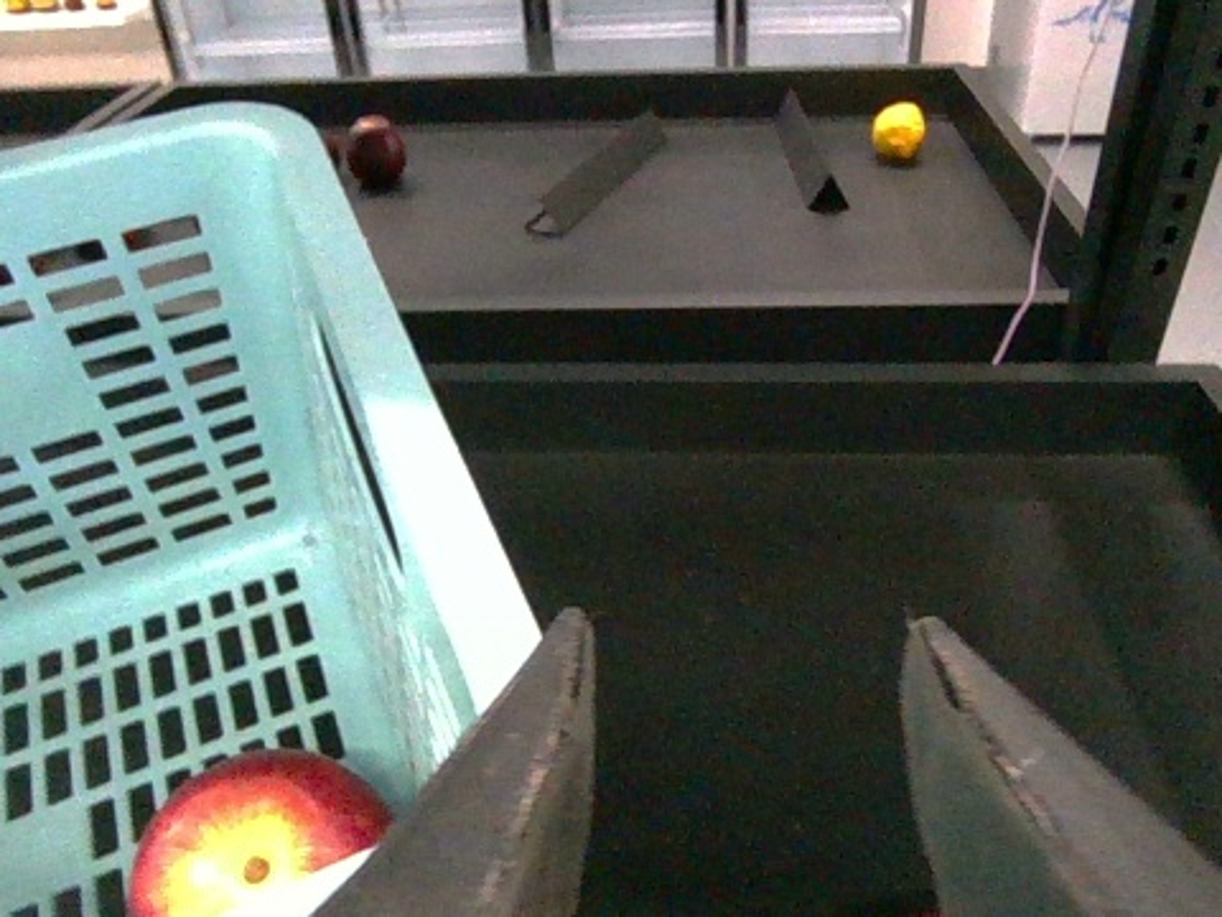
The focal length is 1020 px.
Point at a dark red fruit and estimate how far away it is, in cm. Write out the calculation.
Position in the image: (372, 151)
Edges: (375, 115), (375, 192)
Span in the image = 192 - 115 = 77 px
Physical span: about 9.5 cm
Distance from the camera = focal length * physical span / span in the image = 1020 * 9.5 / 77 = 125.8 cm
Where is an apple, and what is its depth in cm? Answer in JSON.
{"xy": [250, 834], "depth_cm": 28.9}
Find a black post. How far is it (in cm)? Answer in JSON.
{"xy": [1195, 57], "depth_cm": 66.1}
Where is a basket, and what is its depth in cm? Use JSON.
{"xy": [77, 388], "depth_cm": 36.4}
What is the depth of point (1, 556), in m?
0.387
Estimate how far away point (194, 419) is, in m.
0.389
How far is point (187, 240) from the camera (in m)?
0.351
